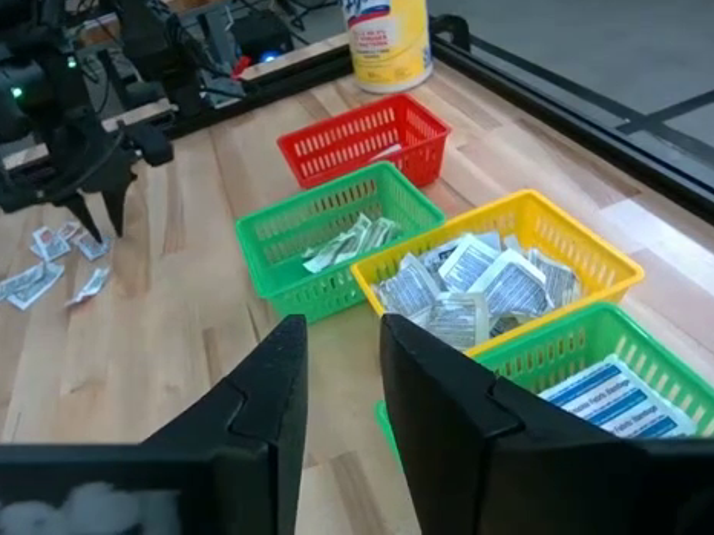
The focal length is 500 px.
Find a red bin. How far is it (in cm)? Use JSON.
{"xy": [348, 141], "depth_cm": 54.2}
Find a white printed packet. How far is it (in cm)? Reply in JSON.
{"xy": [604, 394], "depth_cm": 26.5}
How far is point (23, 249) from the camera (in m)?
0.602
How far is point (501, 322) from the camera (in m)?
0.302
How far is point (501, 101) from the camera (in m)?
0.570
